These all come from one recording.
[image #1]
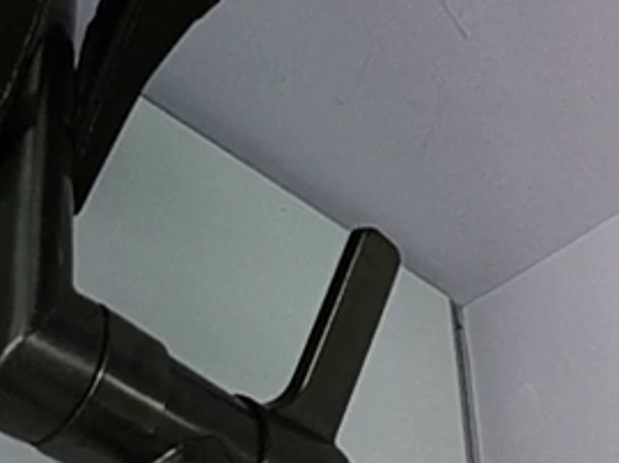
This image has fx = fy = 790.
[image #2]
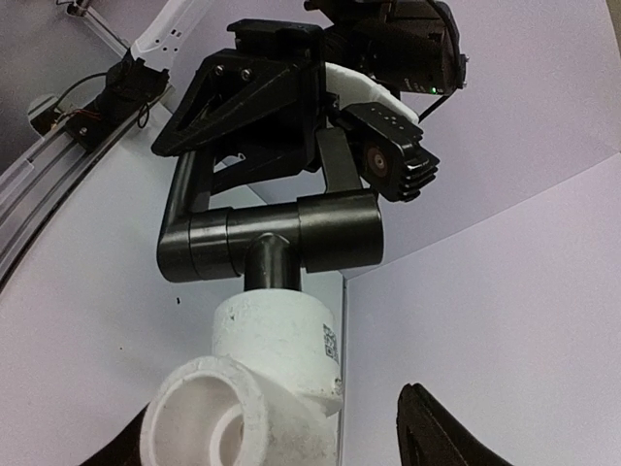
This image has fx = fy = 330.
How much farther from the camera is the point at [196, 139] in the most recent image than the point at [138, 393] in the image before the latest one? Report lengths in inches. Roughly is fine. 1 inch
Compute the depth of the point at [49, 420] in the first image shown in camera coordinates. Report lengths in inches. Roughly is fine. 5 inches
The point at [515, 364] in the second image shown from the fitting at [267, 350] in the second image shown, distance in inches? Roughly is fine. 28 inches
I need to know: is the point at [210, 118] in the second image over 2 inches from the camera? yes
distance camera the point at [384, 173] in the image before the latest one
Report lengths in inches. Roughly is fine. 34 inches
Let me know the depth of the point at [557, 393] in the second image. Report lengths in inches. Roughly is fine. 18 inches
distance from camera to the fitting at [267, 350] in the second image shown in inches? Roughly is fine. 3 inches
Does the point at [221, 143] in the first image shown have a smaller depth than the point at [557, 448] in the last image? no
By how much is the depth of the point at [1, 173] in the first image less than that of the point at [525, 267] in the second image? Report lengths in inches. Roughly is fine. 21 inches
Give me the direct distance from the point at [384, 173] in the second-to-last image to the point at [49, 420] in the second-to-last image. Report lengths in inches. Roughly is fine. 30 inches
